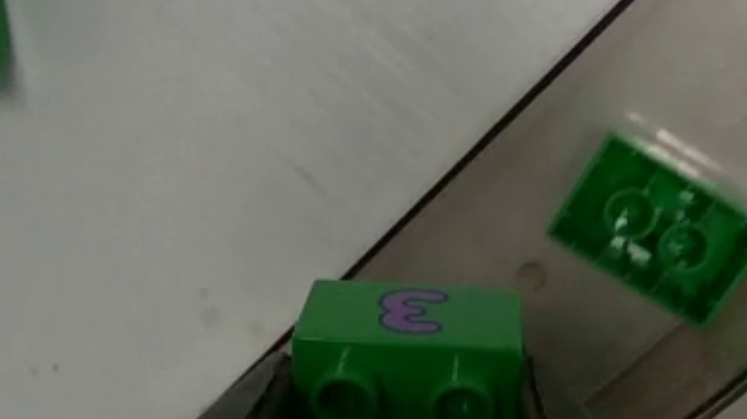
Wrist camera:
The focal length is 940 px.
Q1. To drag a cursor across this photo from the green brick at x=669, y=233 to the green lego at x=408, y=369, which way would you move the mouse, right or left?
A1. left

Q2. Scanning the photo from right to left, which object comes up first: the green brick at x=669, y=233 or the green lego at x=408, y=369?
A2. the green brick

